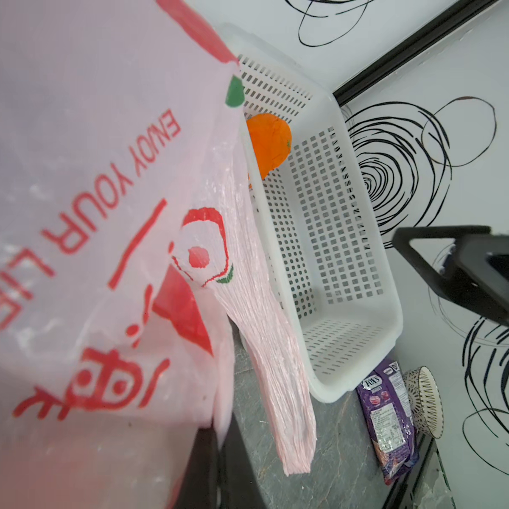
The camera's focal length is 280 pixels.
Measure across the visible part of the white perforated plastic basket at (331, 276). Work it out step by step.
True size: about 35.9 cm
Edges: (264, 42), (360, 381)
Size in pixels = sqrt((360 - 264)^2 + (381 - 42)^2) = 352 px
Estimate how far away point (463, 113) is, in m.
0.552
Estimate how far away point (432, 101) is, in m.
0.584
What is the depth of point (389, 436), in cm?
45.6
